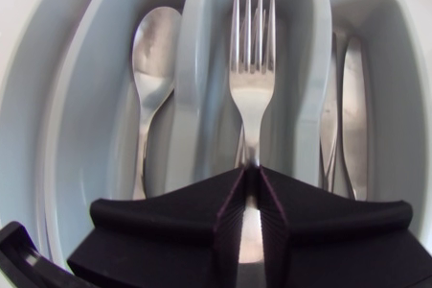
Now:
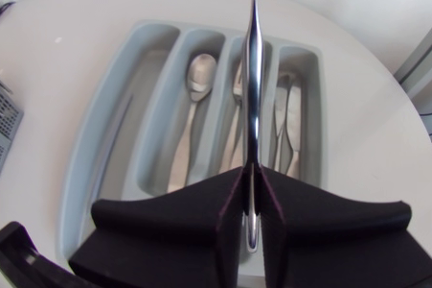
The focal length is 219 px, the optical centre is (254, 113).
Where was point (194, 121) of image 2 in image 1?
[154, 157]
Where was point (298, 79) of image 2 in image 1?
[353, 41]
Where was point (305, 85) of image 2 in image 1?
[366, 52]
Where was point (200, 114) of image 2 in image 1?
[163, 141]
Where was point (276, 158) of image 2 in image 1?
hidden
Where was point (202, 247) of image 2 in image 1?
on the gripper
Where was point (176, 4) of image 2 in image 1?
out of view
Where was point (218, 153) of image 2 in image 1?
hidden
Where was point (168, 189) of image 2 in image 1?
hidden
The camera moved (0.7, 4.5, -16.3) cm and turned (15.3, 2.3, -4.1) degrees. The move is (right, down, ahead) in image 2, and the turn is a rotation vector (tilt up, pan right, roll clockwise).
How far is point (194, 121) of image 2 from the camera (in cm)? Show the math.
Same point in image 1: (154, 157)
Lens distortion: too large to triangulate
Depth ≈ 27.4 cm
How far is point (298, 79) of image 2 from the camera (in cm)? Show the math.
Same point in image 1: (353, 41)
Lens distortion: too large to triangulate
Depth ≈ 32.9 cm
